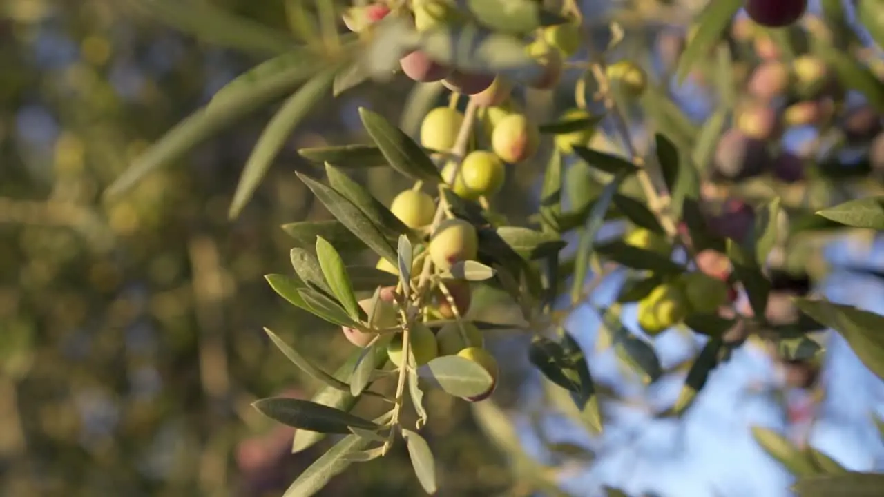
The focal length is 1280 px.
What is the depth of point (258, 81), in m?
0.37
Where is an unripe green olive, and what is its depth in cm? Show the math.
Location: (375, 318)
Endpoints: (352, 343), (392, 293)
Apparent span = sqrt((392 - 352)^2 + (343 - 293)^2) = 64 px
Real span: about 1.8 cm
Depth = focal length * real span / apparent span = 1280 * 1.8 / 64 = 36.0 cm
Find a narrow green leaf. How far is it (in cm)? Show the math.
Location: (278, 136)
Endpoints: (229, 216), (330, 69)
Apparent span = sqrt((330 - 229)^2 + (216 - 69)^2) = 178 px
Real span: about 5.6 cm
Depth = focal length * real span / apparent span = 1280 * 5.6 / 178 = 40.3 cm
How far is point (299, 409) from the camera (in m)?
0.35
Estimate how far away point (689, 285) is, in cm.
43.6
